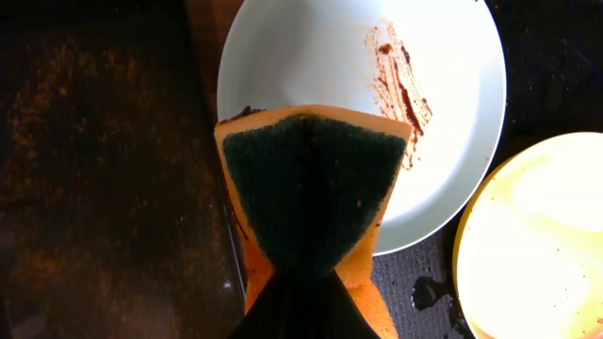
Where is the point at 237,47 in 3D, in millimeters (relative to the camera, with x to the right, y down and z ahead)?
(-42, -78, 194)

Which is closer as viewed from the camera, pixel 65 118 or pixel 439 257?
pixel 65 118

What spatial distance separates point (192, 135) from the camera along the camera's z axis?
0.20 meters

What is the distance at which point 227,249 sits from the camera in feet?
0.69

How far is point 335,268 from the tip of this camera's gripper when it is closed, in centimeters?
1.9

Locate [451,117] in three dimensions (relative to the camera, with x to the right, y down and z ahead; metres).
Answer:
(0.103, -0.037, 0.212)

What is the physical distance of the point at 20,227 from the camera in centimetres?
19.4

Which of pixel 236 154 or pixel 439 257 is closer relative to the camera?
pixel 236 154

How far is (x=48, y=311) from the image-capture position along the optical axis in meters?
0.20

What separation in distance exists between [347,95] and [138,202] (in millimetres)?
156

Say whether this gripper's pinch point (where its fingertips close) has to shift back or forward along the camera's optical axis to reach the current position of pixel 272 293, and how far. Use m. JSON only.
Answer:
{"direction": "back", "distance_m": 0.024}

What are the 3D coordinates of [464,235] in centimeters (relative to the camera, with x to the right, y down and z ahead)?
(11.4, 4.7, 21.7)

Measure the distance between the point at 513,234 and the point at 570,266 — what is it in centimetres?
5.9

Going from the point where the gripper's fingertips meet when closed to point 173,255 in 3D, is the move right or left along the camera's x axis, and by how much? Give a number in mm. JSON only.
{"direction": "left", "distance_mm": 88}

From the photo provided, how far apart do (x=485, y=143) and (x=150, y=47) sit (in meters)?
0.23

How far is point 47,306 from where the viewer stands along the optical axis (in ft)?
0.66

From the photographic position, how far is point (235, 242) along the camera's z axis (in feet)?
0.69

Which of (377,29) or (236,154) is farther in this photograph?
(377,29)

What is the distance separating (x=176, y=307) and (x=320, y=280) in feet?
0.57

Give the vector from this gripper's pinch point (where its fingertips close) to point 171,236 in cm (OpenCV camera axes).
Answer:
(-8.8, 1.1, 11.1)

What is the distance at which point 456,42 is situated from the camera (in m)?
0.20

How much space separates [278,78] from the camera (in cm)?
20.3

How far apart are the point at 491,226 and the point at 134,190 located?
254 mm

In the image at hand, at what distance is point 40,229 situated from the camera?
0.643 ft

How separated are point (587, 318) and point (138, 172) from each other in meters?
0.36
